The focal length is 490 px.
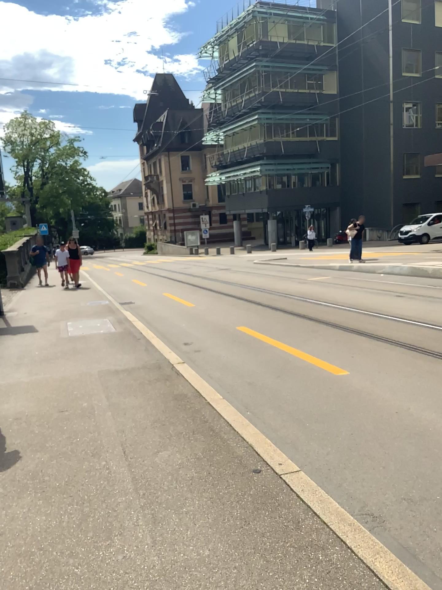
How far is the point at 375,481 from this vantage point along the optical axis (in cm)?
291

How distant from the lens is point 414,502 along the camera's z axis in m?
2.69

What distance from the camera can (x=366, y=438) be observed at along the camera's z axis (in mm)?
3488

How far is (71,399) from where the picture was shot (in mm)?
4488

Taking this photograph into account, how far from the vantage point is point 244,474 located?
2.95 m

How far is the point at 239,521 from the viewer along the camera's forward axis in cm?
247

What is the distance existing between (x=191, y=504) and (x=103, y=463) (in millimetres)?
804

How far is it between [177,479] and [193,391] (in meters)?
1.56

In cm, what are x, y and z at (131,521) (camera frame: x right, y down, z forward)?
(-46, 119, 252)

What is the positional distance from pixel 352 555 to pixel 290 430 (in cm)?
148

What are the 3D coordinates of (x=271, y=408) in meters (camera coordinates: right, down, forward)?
(0.43, 1.00, 4.14)

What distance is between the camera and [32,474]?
306cm

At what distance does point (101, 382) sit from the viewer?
4.91 metres

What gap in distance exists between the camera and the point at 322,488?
2.87 meters

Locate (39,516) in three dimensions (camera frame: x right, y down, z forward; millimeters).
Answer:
(-960, 1208, 2611)
